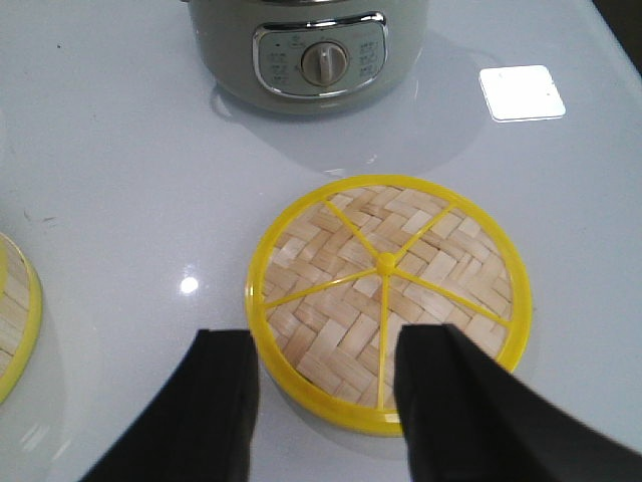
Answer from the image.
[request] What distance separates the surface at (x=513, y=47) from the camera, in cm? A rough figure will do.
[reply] 58 cm
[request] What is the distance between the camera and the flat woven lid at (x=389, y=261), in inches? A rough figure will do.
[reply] 14 in
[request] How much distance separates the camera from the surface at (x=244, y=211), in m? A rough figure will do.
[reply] 0.46 m
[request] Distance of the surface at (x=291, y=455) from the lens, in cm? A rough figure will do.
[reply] 34 cm
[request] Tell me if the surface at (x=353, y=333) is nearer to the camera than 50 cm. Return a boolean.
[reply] true
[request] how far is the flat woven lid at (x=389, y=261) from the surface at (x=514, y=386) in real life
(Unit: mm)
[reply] 283 mm
